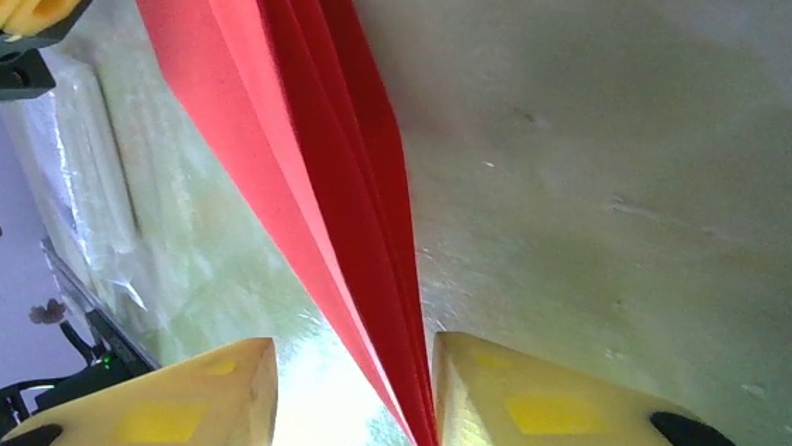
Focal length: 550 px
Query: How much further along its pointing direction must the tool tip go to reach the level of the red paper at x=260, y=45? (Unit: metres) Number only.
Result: 0.03
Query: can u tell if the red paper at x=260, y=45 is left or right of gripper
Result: left
